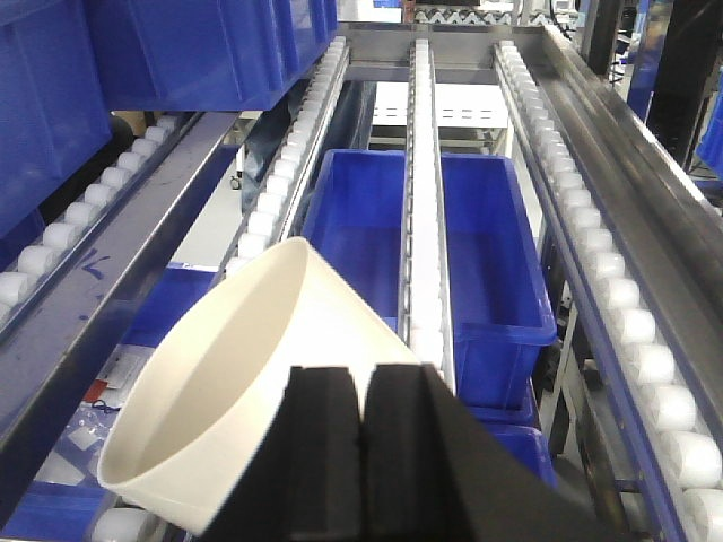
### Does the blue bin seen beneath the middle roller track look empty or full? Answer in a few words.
It looks empty.

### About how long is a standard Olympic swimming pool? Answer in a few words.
50 metres

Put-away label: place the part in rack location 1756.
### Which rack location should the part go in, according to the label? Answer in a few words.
Rack location 1756

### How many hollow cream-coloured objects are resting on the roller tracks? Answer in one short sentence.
There is one hollow cream-coloured object on the roller tracks.

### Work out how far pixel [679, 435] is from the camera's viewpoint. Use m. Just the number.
0.318

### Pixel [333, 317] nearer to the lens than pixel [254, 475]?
No.

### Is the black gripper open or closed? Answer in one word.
Closed

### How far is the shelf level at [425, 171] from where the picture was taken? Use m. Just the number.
0.593

